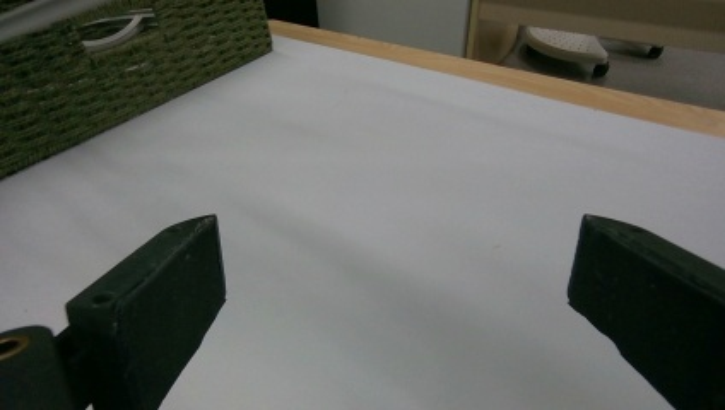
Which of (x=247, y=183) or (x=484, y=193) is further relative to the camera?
(x=247, y=183)

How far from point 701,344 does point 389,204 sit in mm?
236

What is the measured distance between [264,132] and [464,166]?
0.669ft

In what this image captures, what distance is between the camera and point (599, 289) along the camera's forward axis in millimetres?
85

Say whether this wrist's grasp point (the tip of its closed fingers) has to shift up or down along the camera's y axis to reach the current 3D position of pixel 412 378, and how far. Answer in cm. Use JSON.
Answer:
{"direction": "down", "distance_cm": 8.6}

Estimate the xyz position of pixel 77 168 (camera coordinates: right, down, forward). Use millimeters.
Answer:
(-278, -36, 361)

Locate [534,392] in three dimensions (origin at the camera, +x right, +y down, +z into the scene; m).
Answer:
(0.088, 0.096, 0.188)

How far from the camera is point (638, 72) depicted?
1.628m

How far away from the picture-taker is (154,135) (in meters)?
0.395

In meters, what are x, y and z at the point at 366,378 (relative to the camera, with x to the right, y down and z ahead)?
(0.003, 0.094, 0.200)

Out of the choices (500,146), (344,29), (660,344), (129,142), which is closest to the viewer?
(660,344)

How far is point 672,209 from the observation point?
0.885 feet

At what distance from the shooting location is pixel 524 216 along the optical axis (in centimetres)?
27.7

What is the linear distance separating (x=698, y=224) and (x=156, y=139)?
477mm

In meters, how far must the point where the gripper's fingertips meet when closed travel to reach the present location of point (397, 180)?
0.206

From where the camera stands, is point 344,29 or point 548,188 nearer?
point 548,188

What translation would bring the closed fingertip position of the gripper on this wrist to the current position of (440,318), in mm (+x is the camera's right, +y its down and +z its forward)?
(38, 62, 110)

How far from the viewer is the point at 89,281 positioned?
261 mm

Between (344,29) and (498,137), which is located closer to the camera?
(498,137)

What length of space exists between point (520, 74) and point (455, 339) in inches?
15.18

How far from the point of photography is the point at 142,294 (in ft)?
0.209

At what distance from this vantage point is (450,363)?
202 mm

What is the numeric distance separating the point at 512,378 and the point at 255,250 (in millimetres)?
184

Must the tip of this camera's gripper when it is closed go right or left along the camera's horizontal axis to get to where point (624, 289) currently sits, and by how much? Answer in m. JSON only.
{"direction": "right", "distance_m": 0.047}

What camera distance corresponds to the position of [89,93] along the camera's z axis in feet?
1.240

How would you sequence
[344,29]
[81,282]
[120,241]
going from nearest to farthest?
[81,282] < [120,241] < [344,29]
